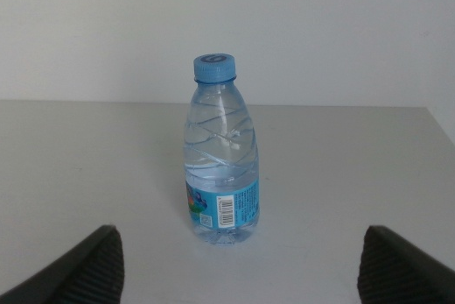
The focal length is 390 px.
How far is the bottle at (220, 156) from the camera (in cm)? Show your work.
Real span: about 16.5 cm
Edge pixels: (216, 53), (224, 243)
Apparent span = sqrt((224 - 216)^2 + (243 - 53)^2) = 190 px
Distance = focal length * real span / apparent span = 390 * 16.5 / 190 = 33.9 cm
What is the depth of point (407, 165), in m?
0.47
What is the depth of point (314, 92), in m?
0.62
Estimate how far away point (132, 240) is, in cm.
36.9
